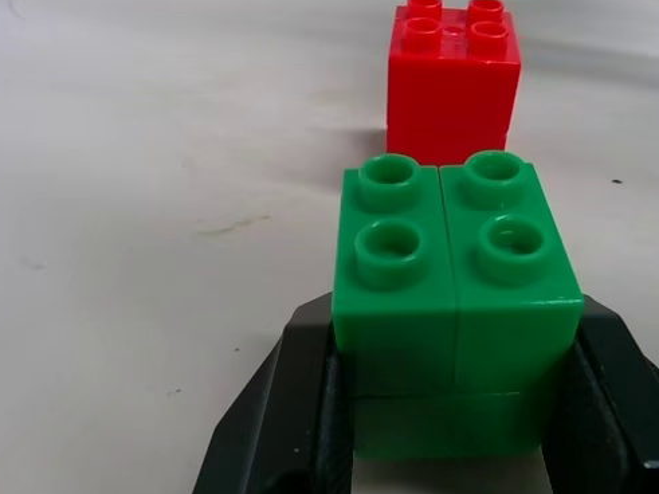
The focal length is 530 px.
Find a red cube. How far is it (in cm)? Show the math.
Location: (454, 77)
Opposite edges: (387, 76), (517, 85)
Size in pixels = √((517 − 387)² + (85 − 76)²) = 130 px
Actual size ≈ 3.1 cm
Distance = focal length × actual size / size in pixels = 530 × 3.1 / 130 = 12.6 cm
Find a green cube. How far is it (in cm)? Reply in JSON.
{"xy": [447, 297], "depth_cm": 6.9}
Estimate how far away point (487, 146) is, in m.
0.14
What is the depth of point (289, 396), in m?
0.06
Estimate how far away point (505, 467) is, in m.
0.08
